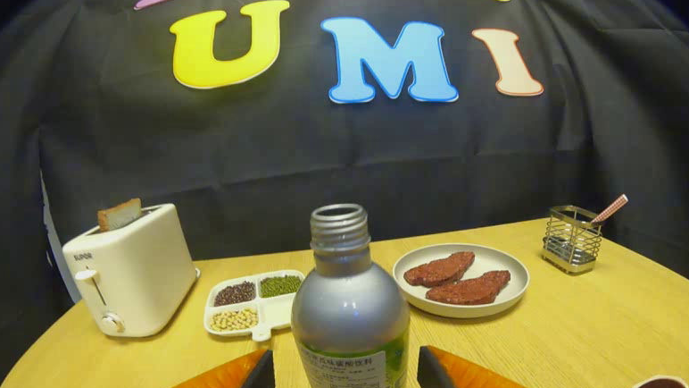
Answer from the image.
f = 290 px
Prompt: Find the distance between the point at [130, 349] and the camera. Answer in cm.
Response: 24.0 cm

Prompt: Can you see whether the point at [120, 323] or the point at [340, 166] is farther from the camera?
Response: The point at [340, 166]

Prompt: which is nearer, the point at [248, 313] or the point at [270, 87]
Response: The point at [248, 313]

